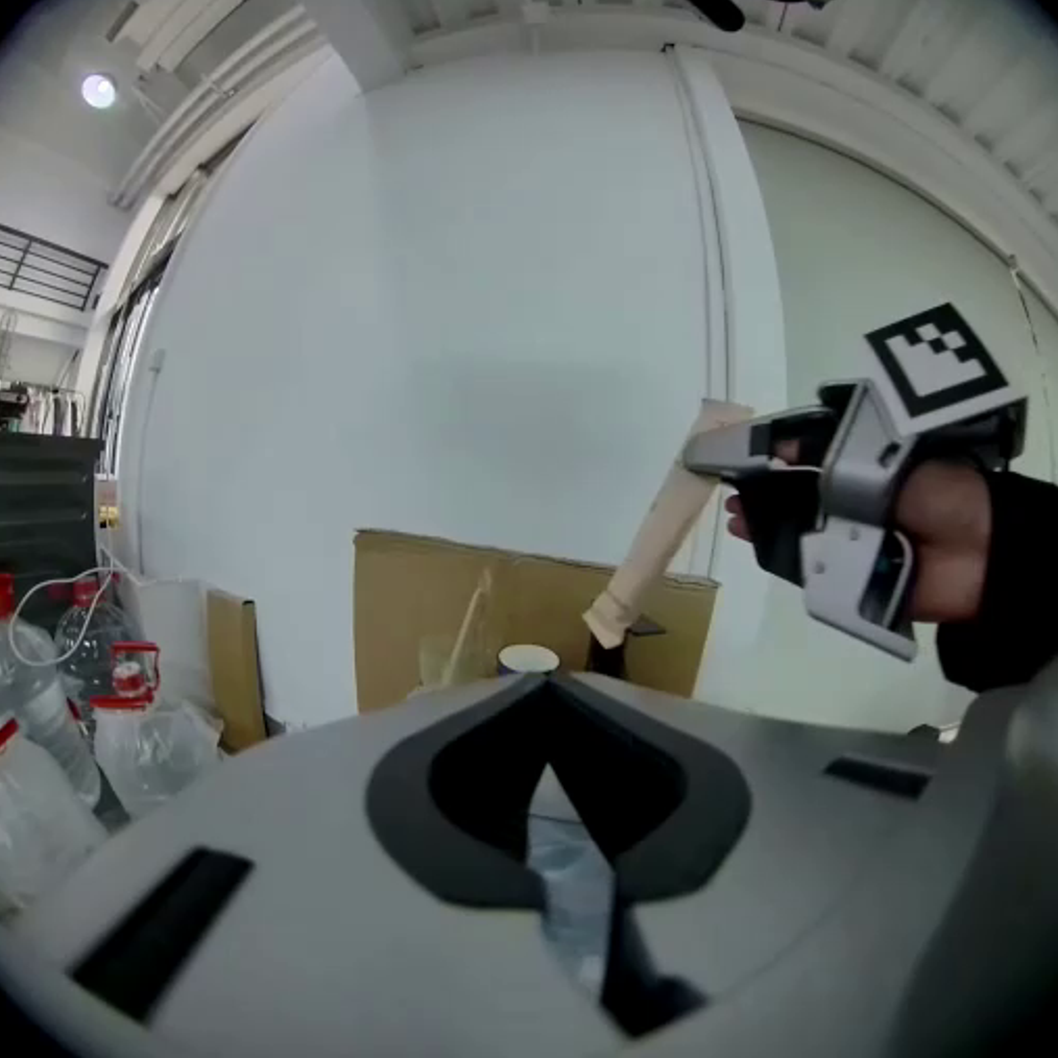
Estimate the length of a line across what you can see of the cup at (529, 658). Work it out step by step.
Physical span ≈ 7.4 cm
Edge pixels: (497, 658), (558, 658)
Span in the image = 558 − 497 = 61 px
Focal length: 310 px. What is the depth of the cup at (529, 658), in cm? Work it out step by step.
Distance from the camera = focal length × physical span ÷ span in the image = 310 × 7.4 ÷ 61 = 37.6 cm
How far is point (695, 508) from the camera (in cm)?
22.0
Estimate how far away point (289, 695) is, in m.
0.597
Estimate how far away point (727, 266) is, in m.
0.406
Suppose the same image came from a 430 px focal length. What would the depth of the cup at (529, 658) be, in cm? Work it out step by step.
Distance from the camera = focal length × physical span ÷ span in the image = 430 × 7.4 ÷ 61 = 52.2 cm
